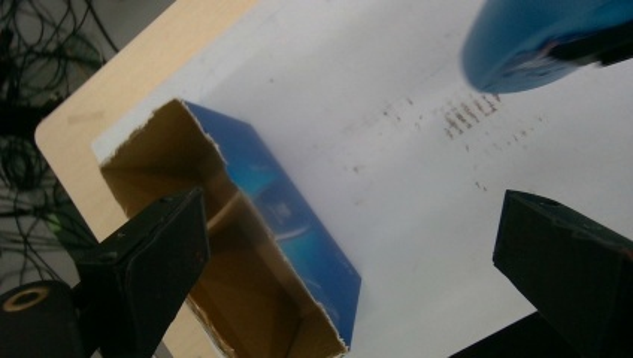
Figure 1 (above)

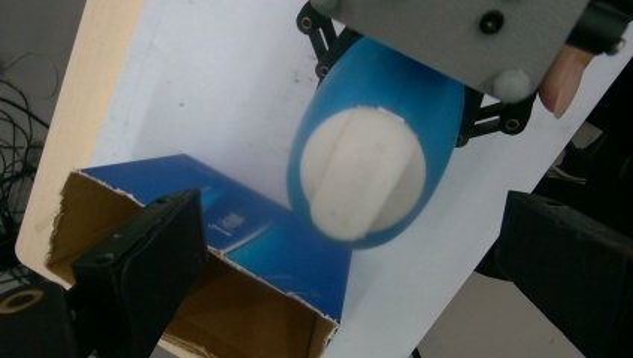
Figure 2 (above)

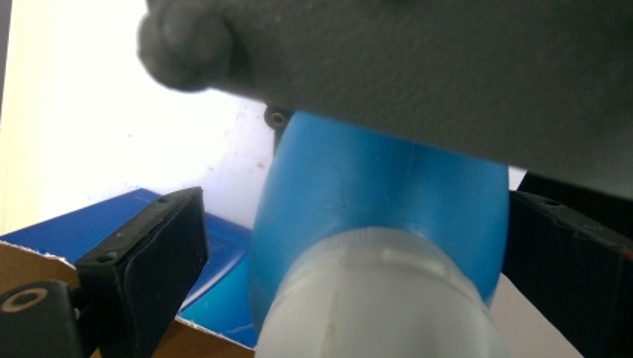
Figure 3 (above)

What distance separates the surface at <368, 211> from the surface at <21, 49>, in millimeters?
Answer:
483 mm
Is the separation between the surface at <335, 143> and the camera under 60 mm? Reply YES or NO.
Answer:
NO
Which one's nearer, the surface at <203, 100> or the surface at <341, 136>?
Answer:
The surface at <341, 136>
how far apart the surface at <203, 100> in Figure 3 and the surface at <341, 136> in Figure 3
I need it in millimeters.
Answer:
311 mm
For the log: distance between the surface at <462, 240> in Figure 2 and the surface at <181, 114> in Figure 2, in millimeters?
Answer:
379 mm
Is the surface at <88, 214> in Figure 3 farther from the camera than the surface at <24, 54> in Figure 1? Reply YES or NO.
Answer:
NO
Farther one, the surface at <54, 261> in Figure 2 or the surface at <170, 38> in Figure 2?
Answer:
The surface at <170, 38> in Figure 2
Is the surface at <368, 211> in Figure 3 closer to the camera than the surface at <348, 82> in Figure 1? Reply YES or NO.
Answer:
YES
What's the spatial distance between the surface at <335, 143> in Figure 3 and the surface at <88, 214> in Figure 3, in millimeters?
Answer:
306 mm
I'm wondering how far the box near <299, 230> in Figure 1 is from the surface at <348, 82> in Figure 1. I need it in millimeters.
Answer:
196 mm
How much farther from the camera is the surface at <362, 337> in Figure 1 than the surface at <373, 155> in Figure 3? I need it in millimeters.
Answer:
343 mm
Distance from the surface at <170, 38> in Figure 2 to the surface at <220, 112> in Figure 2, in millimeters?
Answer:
108 mm
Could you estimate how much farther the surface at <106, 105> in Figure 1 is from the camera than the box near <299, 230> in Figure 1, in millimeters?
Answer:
149 mm
